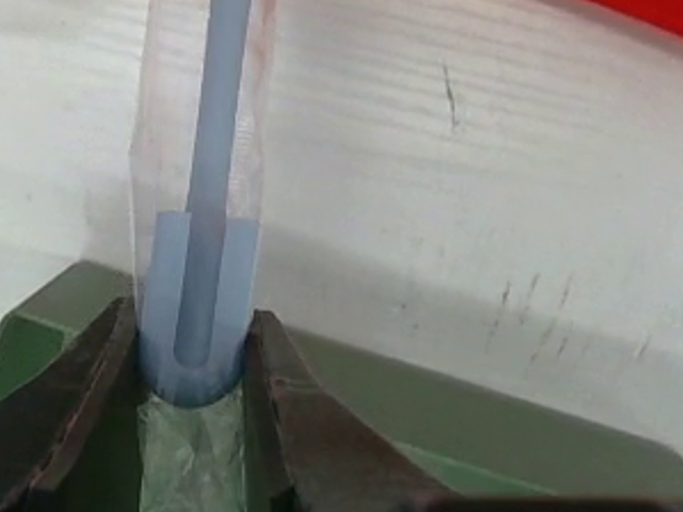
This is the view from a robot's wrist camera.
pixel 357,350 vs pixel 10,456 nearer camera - Pixel 10,456
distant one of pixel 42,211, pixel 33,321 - Pixel 42,211
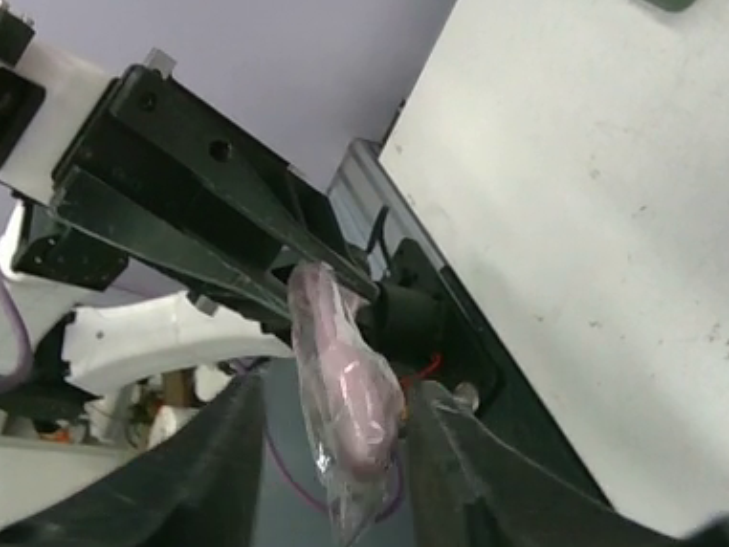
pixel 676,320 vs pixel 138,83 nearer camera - Pixel 138,83
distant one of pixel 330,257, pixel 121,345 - Pixel 121,345
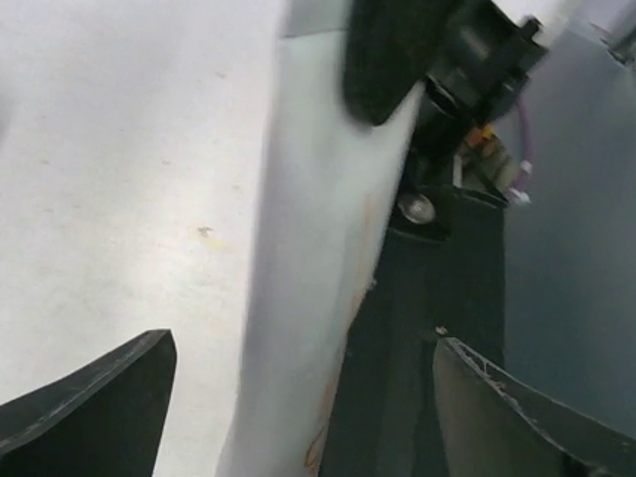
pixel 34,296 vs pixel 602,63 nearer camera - Pixel 34,296
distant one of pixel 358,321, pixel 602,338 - Pixel 602,338
